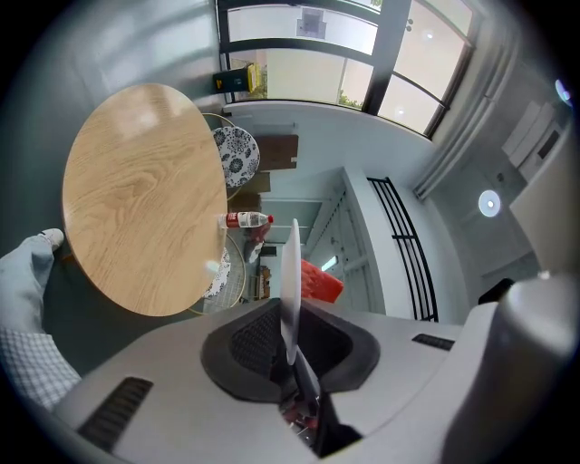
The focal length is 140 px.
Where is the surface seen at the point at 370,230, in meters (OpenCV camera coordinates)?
(1.238, -0.017, 1.883)

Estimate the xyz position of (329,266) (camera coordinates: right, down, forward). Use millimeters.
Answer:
(980, 833, 3110)

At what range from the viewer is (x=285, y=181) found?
2965mm

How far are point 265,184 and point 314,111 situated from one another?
1.759 meters

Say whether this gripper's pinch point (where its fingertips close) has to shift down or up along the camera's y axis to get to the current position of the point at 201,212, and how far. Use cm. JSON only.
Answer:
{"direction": "up", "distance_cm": 11.3}

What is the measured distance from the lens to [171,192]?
0.244m

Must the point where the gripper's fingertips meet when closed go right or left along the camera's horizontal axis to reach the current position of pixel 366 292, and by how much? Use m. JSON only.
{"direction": "right", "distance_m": 1.334}

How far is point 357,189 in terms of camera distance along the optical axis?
2.301 meters

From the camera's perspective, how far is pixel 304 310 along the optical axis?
9.0 cm

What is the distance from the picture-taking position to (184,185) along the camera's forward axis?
11.36 inches

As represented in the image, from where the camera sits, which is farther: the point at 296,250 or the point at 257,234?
the point at 257,234

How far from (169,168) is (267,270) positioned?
17.886 ft

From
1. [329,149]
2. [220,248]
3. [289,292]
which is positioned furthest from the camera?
[329,149]

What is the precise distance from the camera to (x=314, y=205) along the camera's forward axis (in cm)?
370.6

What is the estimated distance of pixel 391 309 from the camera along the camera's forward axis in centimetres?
133.9

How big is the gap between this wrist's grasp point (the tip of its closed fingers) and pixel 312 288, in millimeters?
25

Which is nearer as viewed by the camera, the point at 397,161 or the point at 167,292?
the point at 167,292

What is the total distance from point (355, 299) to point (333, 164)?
2.725m

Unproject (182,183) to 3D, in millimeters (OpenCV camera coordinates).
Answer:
(-261, -120, 280)

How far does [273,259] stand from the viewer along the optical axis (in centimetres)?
562.7

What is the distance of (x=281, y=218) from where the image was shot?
4.216m

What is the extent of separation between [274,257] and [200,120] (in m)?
5.555

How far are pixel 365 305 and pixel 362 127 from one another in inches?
122.30

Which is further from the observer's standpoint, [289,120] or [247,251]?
[247,251]

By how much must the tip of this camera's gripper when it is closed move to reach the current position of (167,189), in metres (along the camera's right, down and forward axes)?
(-0.263, -0.142, 0.118)

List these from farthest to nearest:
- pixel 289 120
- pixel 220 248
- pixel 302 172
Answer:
pixel 302 172, pixel 289 120, pixel 220 248

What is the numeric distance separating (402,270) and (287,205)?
2968 mm
